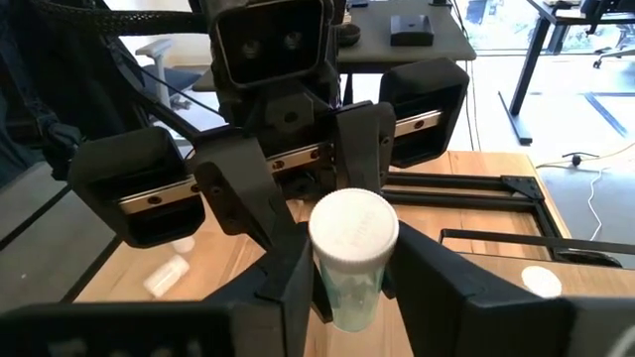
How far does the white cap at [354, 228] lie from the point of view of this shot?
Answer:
The depth is 9.1 centimetres.
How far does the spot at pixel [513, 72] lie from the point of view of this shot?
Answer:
The depth is 292.8 centimetres.
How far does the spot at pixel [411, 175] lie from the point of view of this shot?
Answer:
The depth is 64.8 centimetres.
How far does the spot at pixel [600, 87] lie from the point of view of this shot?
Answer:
The depth is 262.8 centimetres.
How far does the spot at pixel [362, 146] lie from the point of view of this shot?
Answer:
The depth is 14.7 centimetres.
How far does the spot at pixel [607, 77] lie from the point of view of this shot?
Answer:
The depth is 275.7 centimetres.
